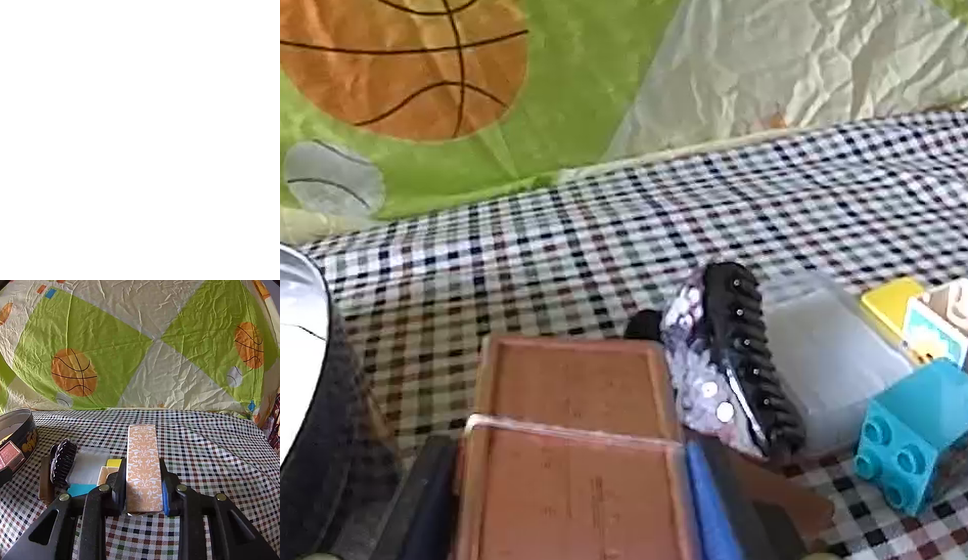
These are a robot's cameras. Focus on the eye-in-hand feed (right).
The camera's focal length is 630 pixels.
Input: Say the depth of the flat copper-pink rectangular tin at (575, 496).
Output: 10.5 centimetres.
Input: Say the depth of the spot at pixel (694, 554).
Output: 9.7 centimetres.
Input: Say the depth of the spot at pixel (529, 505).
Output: 10.2 centimetres.
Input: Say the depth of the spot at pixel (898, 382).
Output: 19.0 centimetres.
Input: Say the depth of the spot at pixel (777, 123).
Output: 47.3 centimetres.
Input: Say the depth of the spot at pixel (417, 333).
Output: 29.4 centimetres.
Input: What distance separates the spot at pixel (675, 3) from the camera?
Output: Maybe 39.0 centimetres.
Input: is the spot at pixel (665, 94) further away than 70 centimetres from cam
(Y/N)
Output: N.
